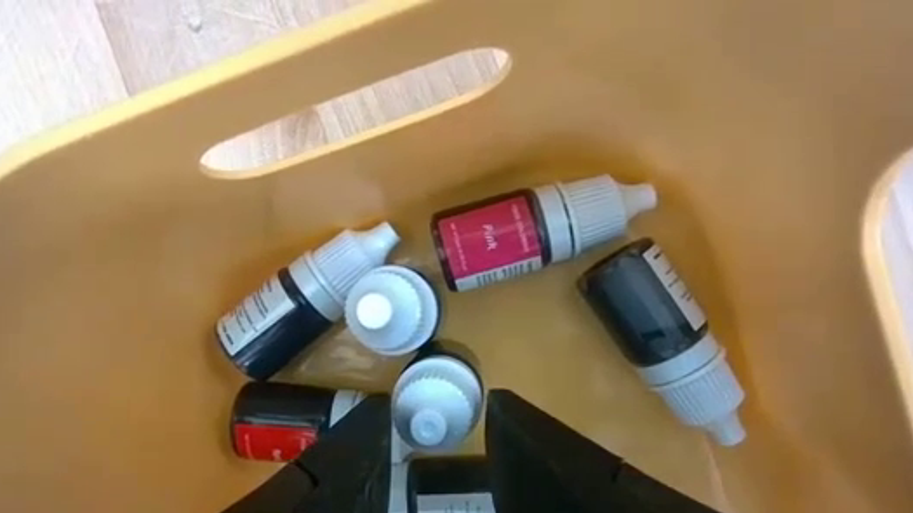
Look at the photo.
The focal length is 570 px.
Measuring sideways from the white-capped bottle at (293, 310), which edge of the frame, right or left, could a ruler reach only in the longest distance? right
Would the left arm have the shorter reach to the white-capped bottle at (293, 310), if arms stood at the photo's left and right edges? yes
